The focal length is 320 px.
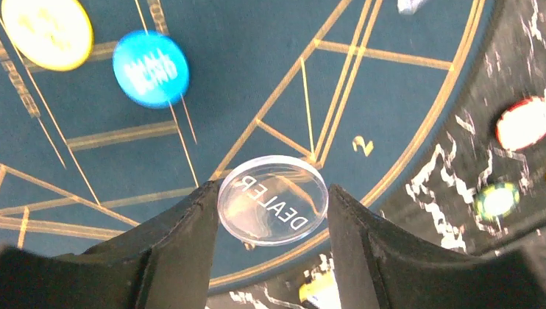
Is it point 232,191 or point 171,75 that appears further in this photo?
point 171,75

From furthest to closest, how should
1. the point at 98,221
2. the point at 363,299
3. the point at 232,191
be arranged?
1. the point at 98,221
2. the point at 232,191
3. the point at 363,299

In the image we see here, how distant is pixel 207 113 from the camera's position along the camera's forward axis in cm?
24.4

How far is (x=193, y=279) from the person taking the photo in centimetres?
10.1

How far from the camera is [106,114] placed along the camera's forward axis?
239mm

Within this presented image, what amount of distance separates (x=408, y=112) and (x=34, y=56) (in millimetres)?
272

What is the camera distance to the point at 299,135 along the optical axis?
25.8 cm

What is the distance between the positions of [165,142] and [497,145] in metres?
0.289

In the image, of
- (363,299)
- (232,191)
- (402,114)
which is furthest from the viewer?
(402,114)

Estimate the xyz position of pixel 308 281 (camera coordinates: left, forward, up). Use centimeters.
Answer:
(-4.0, 35.3, -14.1)

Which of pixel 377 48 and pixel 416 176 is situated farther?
pixel 416 176

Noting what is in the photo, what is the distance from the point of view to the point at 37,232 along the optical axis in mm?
289

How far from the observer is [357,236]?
90 mm

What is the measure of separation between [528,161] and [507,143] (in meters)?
0.047

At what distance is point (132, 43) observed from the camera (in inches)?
8.35

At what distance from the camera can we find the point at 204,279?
11.8 cm

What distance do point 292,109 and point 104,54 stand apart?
0.139 meters

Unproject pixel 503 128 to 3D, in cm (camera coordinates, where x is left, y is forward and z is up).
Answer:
(-19.5, 26.3, 2.2)

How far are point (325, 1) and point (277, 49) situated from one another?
45mm

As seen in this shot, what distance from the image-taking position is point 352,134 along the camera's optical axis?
0.261m

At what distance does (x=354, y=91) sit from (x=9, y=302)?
9.26 inches

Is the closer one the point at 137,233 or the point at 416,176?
the point at 137,233

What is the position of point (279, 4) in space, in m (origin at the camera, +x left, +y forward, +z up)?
(-0.004, 0.210, 0.100)
